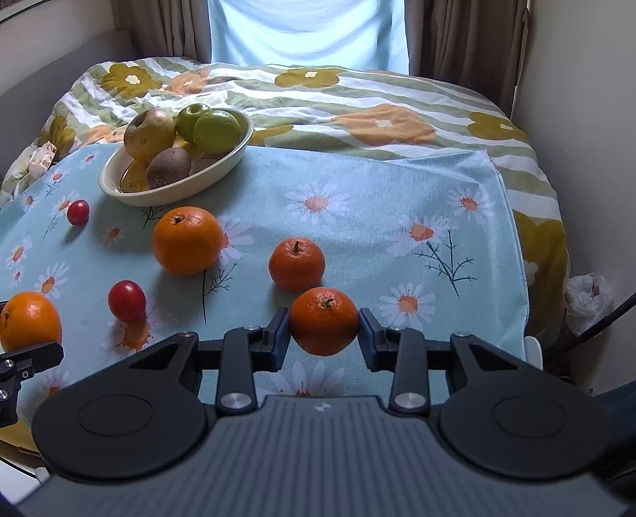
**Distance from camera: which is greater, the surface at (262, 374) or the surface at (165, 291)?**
surface at (165, 291)

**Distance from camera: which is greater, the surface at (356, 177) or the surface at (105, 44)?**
surface at (105, 44)

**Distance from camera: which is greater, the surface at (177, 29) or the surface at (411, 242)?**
surface at (177, 29)

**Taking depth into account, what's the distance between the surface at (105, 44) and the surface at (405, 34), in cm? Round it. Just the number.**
163

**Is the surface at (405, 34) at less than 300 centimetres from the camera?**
yes

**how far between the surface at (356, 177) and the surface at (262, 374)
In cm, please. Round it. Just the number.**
21

